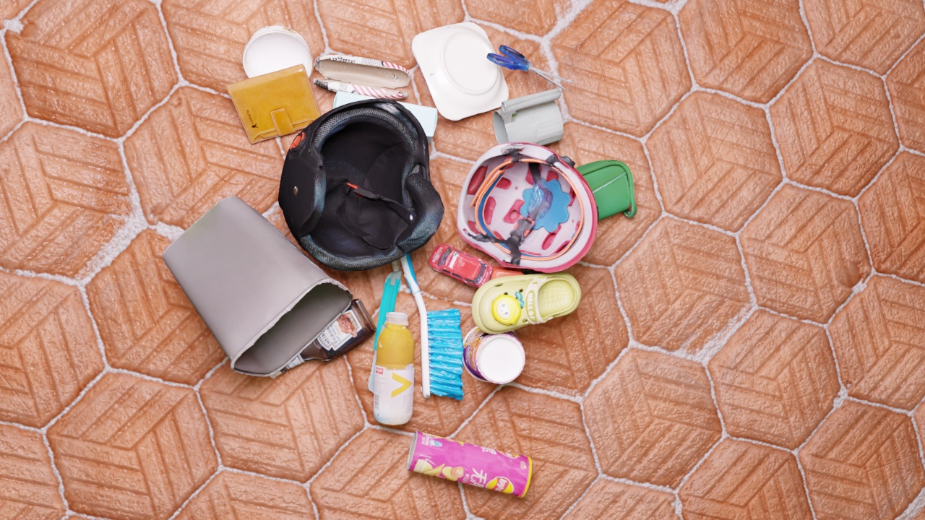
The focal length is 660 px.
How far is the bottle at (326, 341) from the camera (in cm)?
114.0
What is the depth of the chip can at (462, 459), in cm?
115.9
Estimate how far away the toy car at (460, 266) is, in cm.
114.5
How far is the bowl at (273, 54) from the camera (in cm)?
111.0
